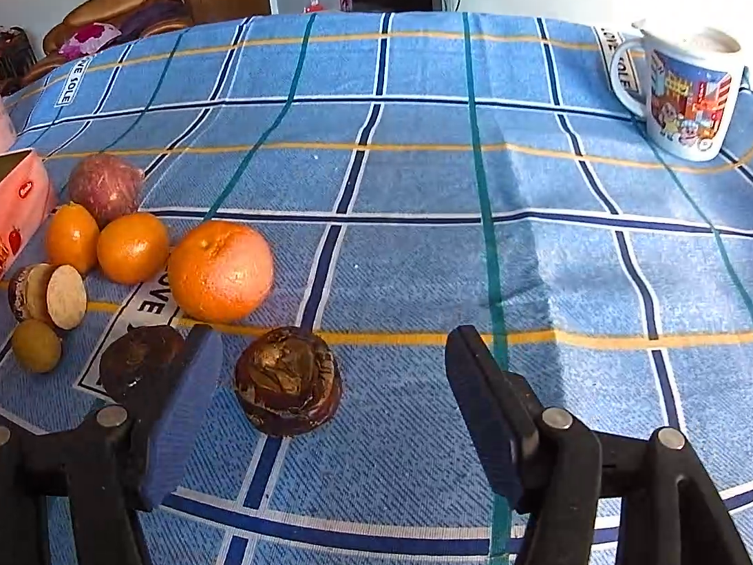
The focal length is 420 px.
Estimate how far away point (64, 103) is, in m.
0.44
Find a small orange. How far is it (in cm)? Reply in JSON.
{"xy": [133, 246], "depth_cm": 19.1}
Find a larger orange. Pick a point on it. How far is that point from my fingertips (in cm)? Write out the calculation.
Where the fingertips would meet: at (334, 338), depth ≈ 12.9 cm
Larger orange: at (221, 268), depth ≈ 16.3 cm
Forward = object depth - fingertip depth = 16.3 - 12.9 = 3.4 cm
Right of the fingertips ≈ -4.5 cm
Down from the fingertips ≈ -1.8 cm
Distance = sqrt(forward^2 + right^2 + down^2) = sqrt(3.4^2 + (-4.5)^2 + (-1.8)^2) = 5.9 cm
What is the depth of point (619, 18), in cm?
87.6
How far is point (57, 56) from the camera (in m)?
2.78
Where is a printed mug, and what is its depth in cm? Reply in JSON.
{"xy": [679, 112], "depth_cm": 23.0}
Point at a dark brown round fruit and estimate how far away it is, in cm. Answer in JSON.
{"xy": [285, 377], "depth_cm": 13.2}
